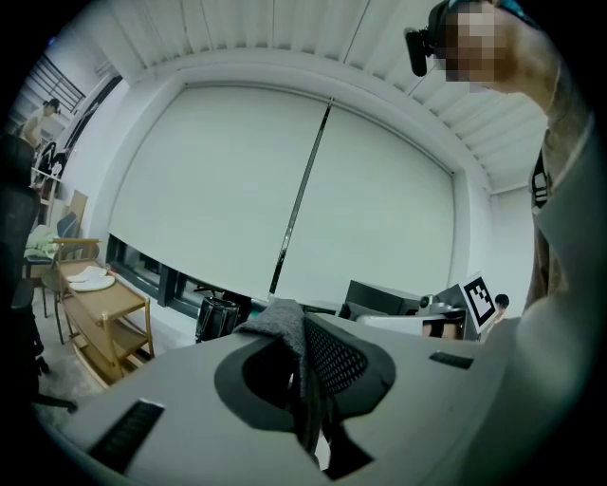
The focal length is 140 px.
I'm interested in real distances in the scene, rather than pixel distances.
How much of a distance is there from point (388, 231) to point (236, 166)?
1221mm

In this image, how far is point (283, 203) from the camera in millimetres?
911

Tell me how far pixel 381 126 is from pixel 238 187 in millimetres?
1452

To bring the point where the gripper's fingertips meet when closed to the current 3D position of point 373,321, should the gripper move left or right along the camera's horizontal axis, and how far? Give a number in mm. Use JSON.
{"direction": "right", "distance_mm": 64}

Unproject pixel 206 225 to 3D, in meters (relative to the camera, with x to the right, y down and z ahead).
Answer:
(-0.644, -0.118, 0.834)

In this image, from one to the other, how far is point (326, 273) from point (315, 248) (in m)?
0.187

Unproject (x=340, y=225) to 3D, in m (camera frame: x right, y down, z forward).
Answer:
(0.246, -0.123, 0.961)

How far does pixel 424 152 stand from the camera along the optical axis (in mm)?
1147

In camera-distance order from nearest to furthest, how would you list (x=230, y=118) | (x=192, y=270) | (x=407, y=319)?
(x=407, y=319), (x=192, y=270), (x=230, y=118)

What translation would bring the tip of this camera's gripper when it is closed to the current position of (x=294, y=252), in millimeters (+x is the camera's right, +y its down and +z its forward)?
(-69, 8, 797)

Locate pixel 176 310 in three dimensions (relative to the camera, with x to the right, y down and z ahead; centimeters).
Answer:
(-99.0, 52.6, 83.5)

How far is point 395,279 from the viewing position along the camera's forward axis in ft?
3.331

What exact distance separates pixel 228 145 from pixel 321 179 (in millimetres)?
754

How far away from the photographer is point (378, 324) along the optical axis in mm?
126

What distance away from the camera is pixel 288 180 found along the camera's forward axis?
0.924 meters

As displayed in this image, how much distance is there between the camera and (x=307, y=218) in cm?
93.0

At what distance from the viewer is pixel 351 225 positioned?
0.974m

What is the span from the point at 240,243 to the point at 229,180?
442mm

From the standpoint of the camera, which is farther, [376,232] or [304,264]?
[376,232]

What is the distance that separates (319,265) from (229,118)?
4.565 feet

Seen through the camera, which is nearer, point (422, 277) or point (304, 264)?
point (304, 264)

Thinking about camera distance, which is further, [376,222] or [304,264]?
[376,222]

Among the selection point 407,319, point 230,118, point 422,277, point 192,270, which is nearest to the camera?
point 407,319

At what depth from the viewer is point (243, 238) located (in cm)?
86.5

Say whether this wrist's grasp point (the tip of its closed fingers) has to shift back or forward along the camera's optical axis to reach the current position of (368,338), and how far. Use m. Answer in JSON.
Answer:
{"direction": "back", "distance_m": 0.043}

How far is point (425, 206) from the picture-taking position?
1109mm

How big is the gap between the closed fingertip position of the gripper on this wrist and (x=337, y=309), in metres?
0.940
